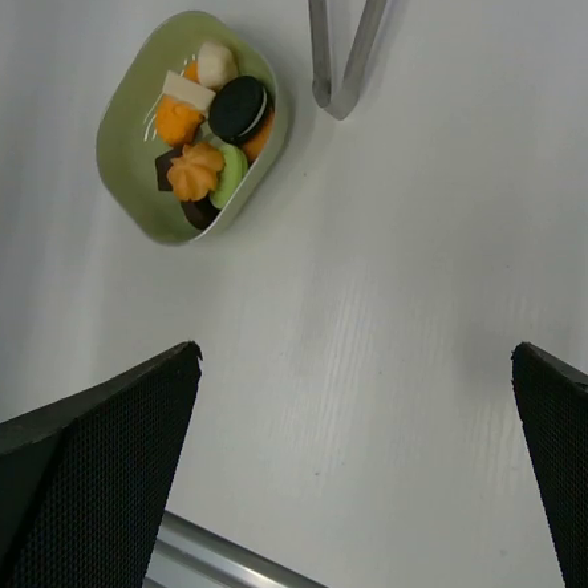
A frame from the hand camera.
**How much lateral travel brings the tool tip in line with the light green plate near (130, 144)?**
17.5 centimetres left

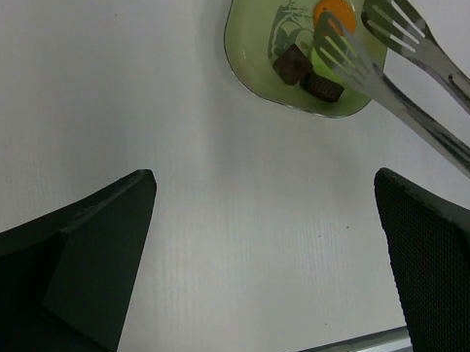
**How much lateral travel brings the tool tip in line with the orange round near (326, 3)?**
5.7 centimetres right

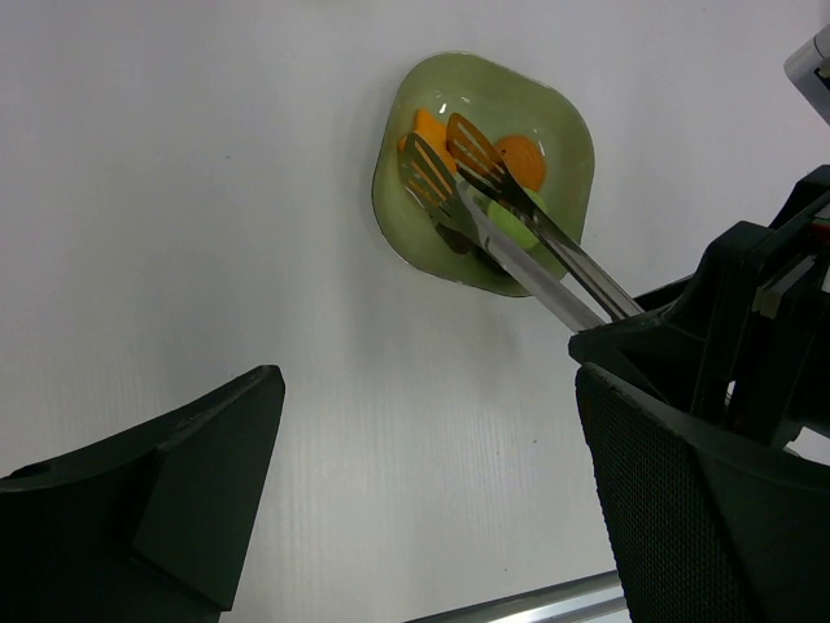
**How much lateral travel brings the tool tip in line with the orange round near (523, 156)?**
6.6 centimetres right

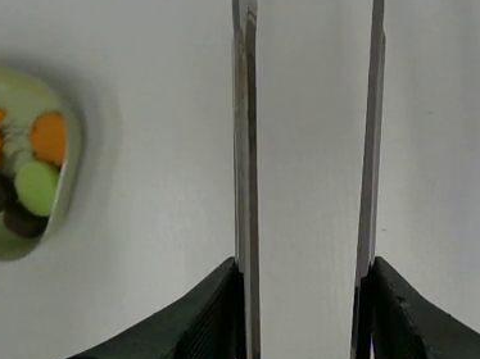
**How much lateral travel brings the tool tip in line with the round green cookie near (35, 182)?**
21.3 centimetres left

